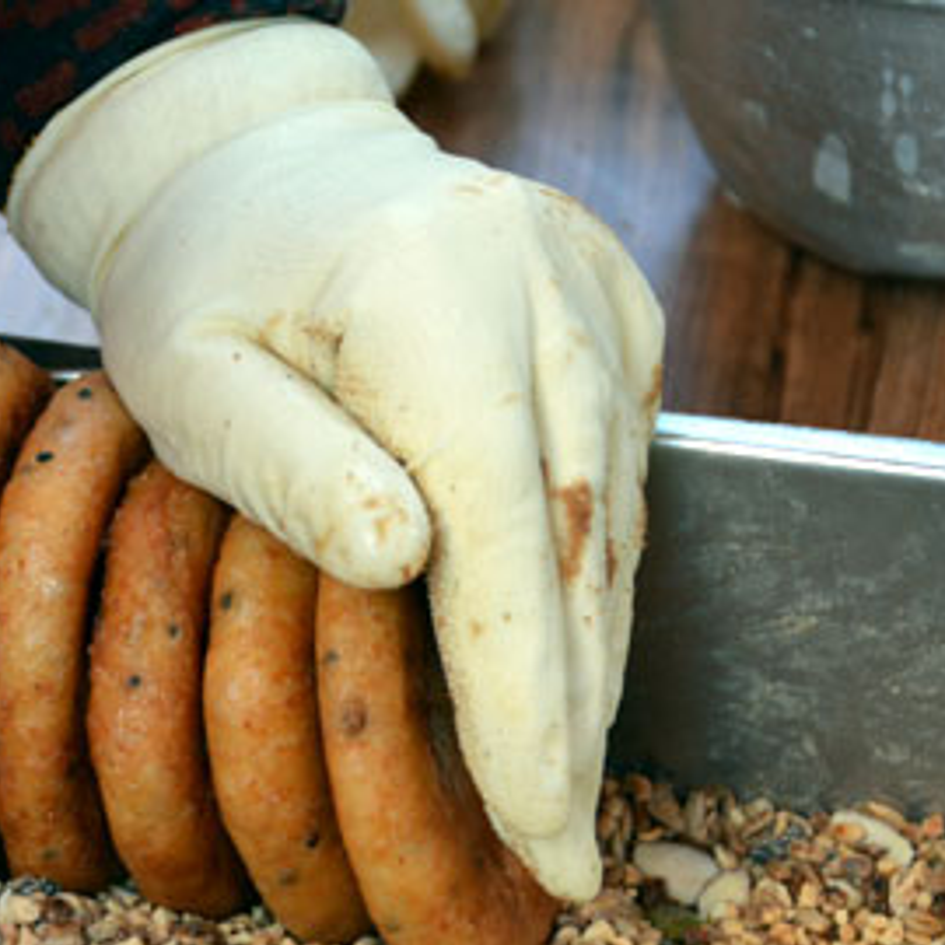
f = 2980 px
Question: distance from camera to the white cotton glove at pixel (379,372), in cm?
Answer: Estimated at 59.2 centimetres.

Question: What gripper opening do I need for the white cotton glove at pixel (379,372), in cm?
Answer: The white cotton glove at pixel (379,372): about 9.4 centimetres.

